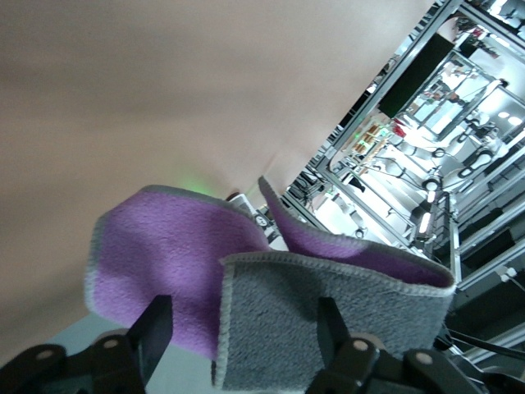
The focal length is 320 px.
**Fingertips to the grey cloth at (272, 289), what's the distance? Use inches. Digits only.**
1

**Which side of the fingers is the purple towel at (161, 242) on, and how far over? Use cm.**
left by 5

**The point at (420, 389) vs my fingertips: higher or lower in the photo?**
lower

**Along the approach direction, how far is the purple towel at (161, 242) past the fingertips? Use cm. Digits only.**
2

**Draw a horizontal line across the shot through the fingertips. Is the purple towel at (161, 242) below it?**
no

